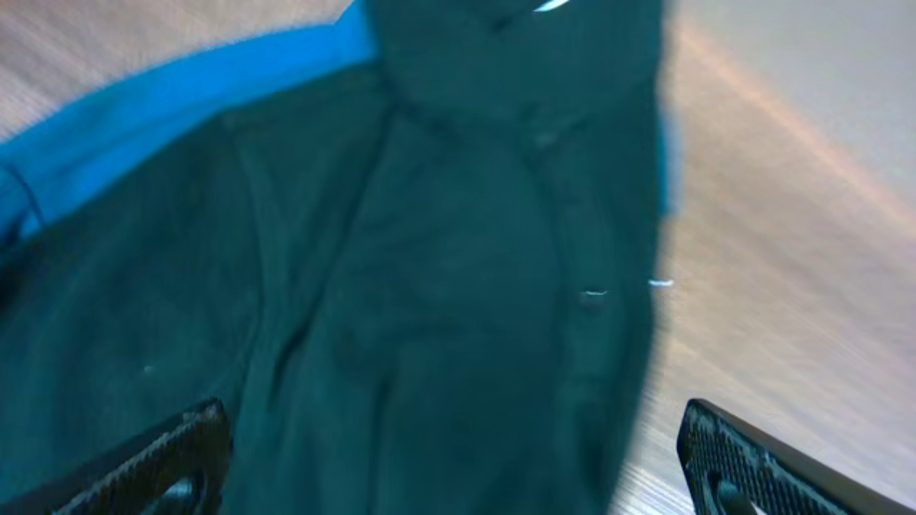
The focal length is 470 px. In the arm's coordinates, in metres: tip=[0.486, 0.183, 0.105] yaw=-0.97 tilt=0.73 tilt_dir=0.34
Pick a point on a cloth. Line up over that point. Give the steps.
Cloth: pixel (364, 265)
Going straight down, the gripper lands at: (399, 397)
Gap right in the picture: about -0.018 m
Gap up in the picture: about 0.056 m
Picture right, in the arm's axes = (cos(yaw), sin(yaw)) = (cos(-0.97), sin(-0.97)) = (0.565, -0.825)
Picture up, in the arm's axes = (-sin(yaw), cos(yaw)) = (0.825, 0.565)
Move = gap right * picture right + gap up * picture up = -0.018 * (0.565, -0.825) + 0.056 * (0.825, 0.565) = (0.036, 0.046) m
Goal = tip + move = (0.486, 0.183) + (0.036, 0.046) = (0.522, 0.229) m
Distance to move = sqrt(0.036^2 + 0.046^2) = 0.058 m
Lined up before the move (within 0.02 m)? 0.058 >= 0.02, so no
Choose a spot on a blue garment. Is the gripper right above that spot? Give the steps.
Blue garment: pixel (80, 149)
Going straight down, the gripper lands at: (399, 397)
Gap right in the picture: about -0.137 m
Gap up in the picture: about 0.099 m
Picture right, in the arm's axes = (cos(yaw), sin(yaw)) = (cos(-0.97), sin(-0.97)) = (0.565, -0.825)
Picture up, in the arm's axes = (-sin(yaw), cos(yaw)) = (0.825, 0.565)
Move = gap right * picture right + gap up * picture up = -0.137 * (0.565, -0.825) + 0.099 * (0.825, 0.565) = (0.004, 0.169) m
Goal = tip + move = (0.486, 0.183) + (0.004, 0.169) = (0.490, 0.352) m
Distance to move = sqrt(0.004^2 + 0.169^2) = 0.169 m
Lined up (within 0.02 m)? 0.169 >= 0.02, so no
